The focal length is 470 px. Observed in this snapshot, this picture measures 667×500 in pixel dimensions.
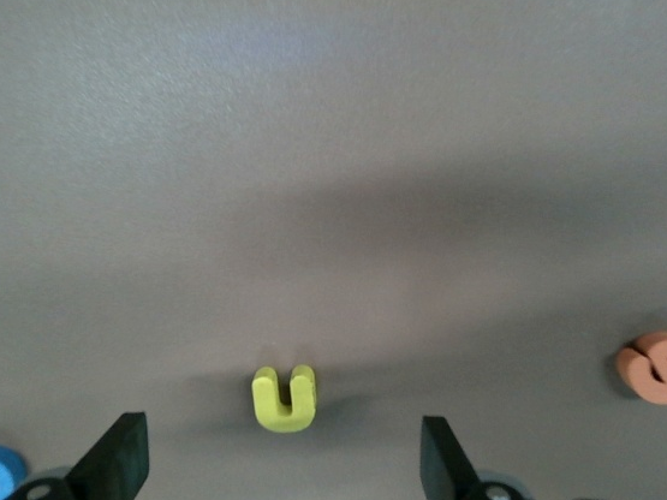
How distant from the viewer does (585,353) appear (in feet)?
0.57

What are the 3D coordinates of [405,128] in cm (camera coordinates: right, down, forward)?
(2.4, -4.1, 15.7)

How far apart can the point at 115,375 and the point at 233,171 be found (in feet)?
0.31

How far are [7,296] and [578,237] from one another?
0.698ft

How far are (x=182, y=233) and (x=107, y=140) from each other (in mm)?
41

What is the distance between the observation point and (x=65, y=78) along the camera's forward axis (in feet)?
0.51

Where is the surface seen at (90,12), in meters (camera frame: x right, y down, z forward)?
(-0.081, -0.079, 0.152)

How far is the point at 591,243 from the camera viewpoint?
164 mm

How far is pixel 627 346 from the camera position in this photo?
0.564 ft

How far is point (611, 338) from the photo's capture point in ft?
0.56

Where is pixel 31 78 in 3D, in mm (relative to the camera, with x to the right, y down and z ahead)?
(-104, -59, 157)

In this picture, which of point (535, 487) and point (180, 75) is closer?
point (180, 75)

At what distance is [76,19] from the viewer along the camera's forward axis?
152mm

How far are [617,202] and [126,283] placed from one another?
0.581ft

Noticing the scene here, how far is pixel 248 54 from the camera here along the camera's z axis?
0.503ft

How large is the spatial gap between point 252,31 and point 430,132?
0.221 ft

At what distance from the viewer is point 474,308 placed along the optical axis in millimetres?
170

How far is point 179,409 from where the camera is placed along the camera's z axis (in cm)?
18.3

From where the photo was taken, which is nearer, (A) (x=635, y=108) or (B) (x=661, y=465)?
(A) (x=635, y=108)

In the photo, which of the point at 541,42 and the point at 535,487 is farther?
the point at 535,487

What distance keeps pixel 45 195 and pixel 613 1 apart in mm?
201
